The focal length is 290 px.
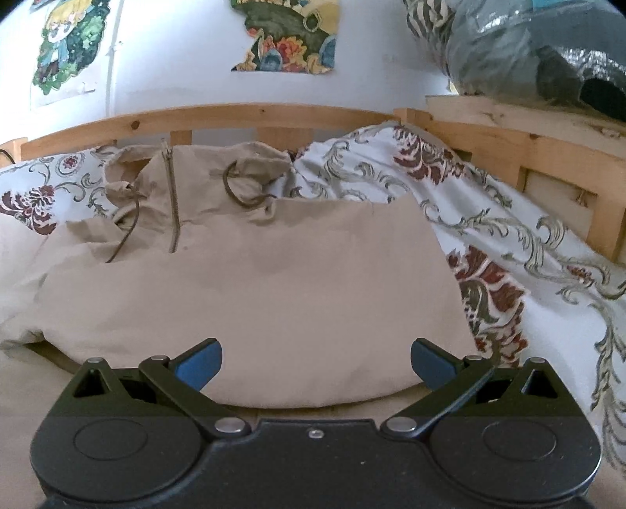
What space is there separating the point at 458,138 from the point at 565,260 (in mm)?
338

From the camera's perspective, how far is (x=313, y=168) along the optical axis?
43.8 centimetres

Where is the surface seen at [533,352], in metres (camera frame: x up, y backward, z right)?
(-0.052, -0.143, 0.138)

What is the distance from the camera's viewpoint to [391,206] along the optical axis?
0.320m

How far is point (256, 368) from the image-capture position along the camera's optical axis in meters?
0.181

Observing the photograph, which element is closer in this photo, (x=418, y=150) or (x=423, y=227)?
(x=423, y=227)

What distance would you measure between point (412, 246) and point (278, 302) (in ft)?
0.441

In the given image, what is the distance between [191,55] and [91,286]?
0.559 meters

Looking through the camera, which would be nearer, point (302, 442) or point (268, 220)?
point (302, 442)

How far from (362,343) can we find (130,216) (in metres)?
0.324

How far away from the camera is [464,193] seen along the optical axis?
332mm

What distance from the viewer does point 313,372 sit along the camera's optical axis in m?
0.177

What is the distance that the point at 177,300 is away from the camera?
23.9 centimetres

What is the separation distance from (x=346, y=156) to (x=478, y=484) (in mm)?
450

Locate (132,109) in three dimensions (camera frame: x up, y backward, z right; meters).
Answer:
(0.374, -0.503, -0.430)

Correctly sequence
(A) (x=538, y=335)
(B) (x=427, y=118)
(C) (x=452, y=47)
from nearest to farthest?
(A) (x=538, y=335) < (C) (x=452, y=47) < (B) (x=427, y=118)

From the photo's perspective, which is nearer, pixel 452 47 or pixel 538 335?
pixel 538 335

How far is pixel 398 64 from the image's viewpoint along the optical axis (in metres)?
0.580

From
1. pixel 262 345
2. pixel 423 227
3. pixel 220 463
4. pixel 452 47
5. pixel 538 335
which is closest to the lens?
pixel 220 463

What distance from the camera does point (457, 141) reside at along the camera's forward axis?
1.557 feet

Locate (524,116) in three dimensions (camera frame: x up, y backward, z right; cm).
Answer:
(24.2, -32.4, 32.6)

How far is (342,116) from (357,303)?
49.2 centimetres

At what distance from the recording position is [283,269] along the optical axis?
0.908 feet
